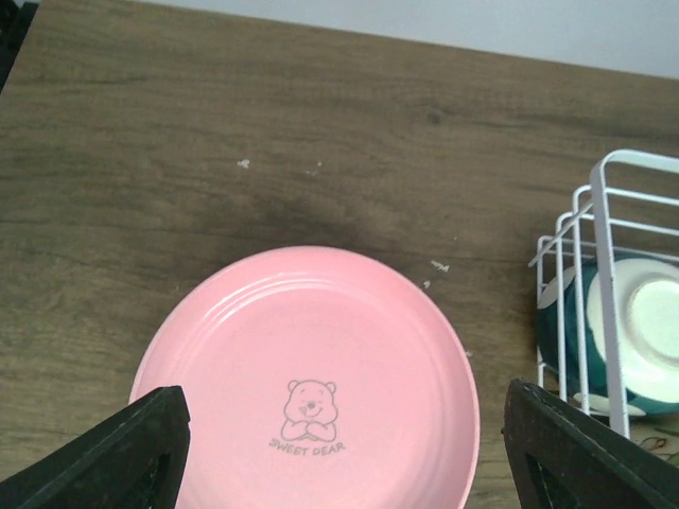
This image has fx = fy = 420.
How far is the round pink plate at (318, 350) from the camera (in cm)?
24.2
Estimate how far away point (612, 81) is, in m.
0.42
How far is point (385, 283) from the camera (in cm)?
26.5
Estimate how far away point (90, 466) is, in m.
0.06
